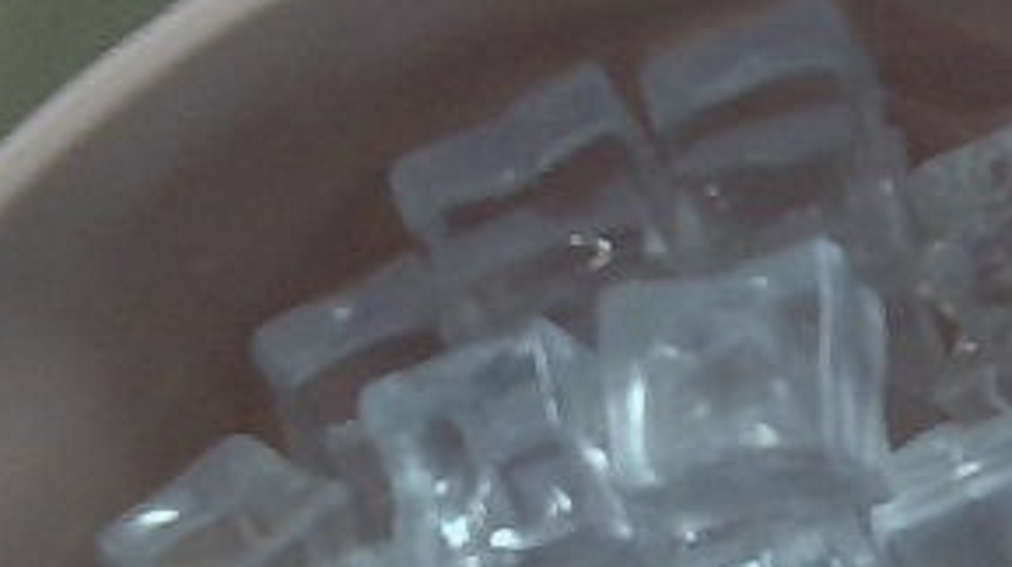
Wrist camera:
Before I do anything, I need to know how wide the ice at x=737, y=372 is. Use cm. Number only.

2.7

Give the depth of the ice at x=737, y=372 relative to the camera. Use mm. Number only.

154

